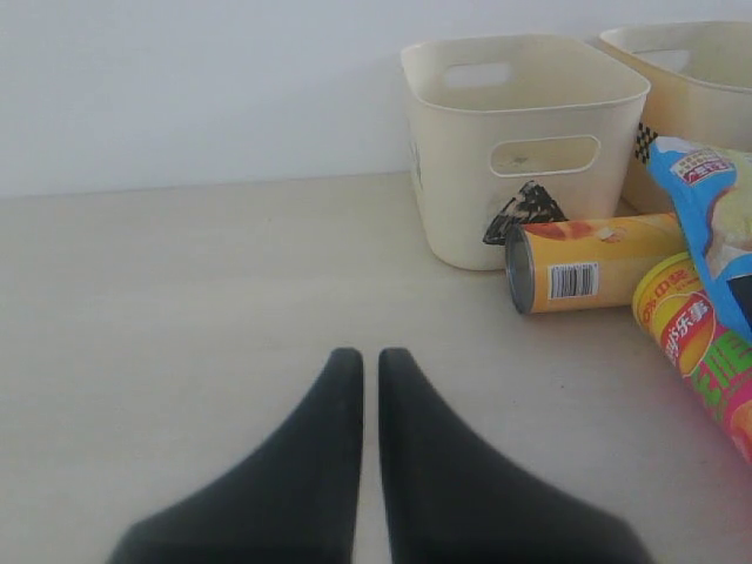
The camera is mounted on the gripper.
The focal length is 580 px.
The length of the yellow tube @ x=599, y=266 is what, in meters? It's 0.113m long.
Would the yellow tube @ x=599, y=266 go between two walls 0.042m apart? no
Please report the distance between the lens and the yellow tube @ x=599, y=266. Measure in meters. 0.403m.
